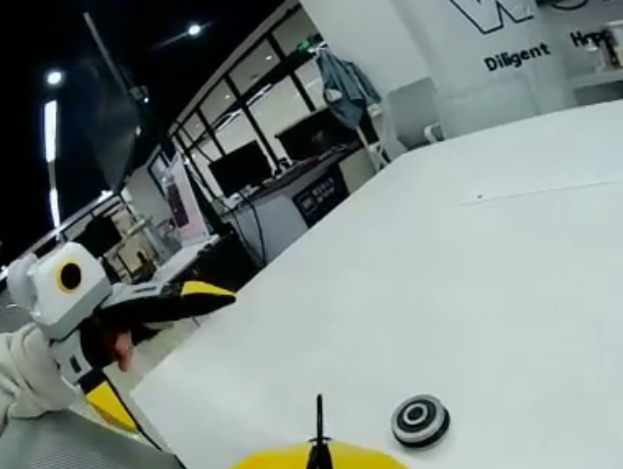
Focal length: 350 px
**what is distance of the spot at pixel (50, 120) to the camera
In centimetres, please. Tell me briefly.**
226.0 centimetres or so.

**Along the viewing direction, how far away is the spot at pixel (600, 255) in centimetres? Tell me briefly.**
Somewhere near 27.3 centimetres.

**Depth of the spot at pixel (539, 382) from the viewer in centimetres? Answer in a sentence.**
That's 20.2 centimetres.

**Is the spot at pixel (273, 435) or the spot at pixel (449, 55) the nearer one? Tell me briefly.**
The spot at pixel (273, 435).

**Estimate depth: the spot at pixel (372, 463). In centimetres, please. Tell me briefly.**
Roughly 7.8 centimetres.

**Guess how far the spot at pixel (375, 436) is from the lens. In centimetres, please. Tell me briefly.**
Approximately 24.2 centimetres.

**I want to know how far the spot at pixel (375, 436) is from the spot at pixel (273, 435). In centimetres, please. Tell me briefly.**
Best guess: 11.2 centimetres.

